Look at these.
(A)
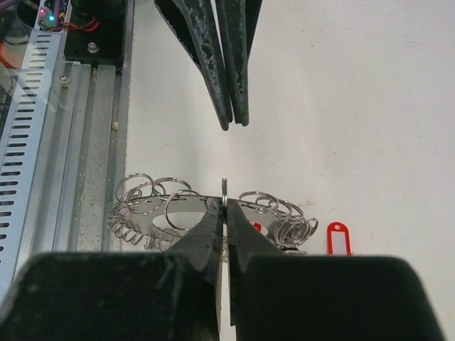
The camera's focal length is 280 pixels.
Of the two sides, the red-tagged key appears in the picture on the right.
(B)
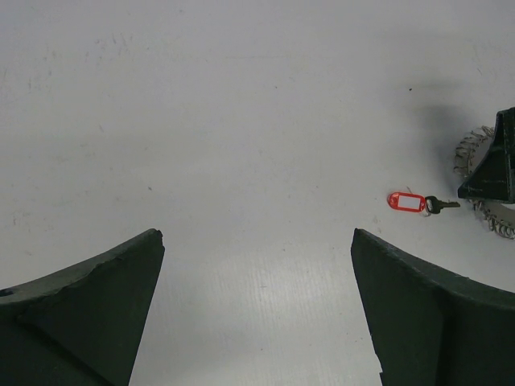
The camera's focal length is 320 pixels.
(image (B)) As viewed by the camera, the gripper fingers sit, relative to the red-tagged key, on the left.
